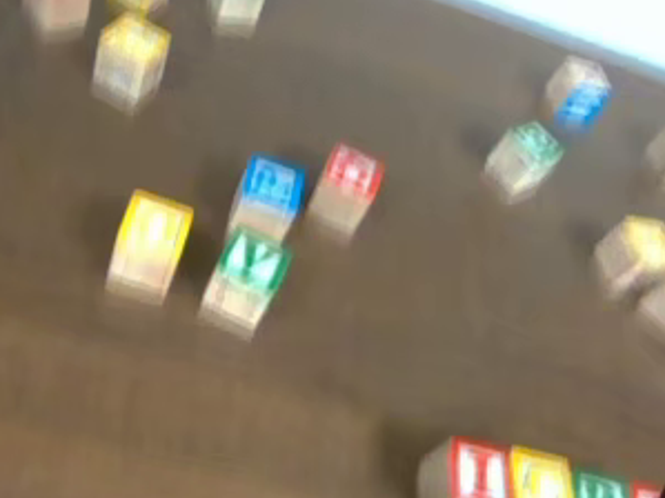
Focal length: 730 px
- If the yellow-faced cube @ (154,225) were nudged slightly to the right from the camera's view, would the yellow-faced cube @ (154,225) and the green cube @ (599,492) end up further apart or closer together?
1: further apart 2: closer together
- 2
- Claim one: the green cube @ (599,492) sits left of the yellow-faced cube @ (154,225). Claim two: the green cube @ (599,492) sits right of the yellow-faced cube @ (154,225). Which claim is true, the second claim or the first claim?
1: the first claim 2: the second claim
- 2
